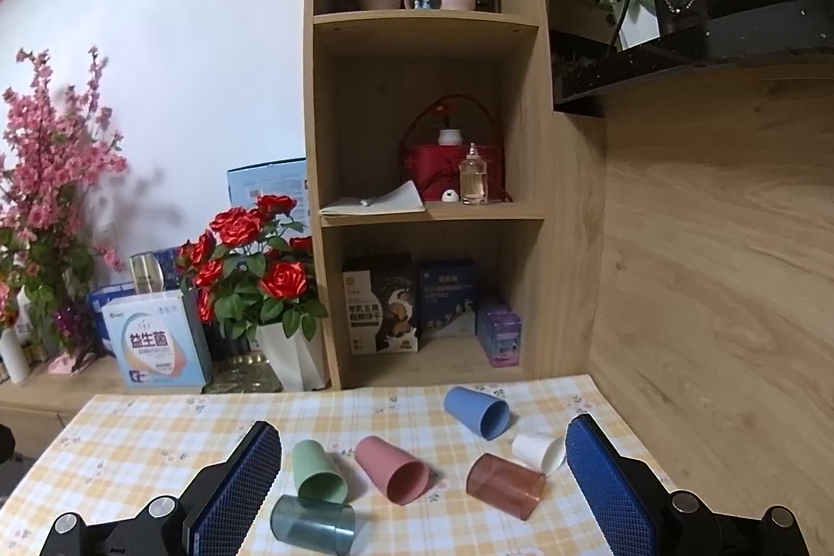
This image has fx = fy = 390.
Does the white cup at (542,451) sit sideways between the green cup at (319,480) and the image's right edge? Yes.
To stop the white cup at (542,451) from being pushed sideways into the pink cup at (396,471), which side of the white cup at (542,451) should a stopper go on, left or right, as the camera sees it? Left.
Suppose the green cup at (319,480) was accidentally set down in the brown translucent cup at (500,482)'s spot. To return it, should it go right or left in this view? Left.
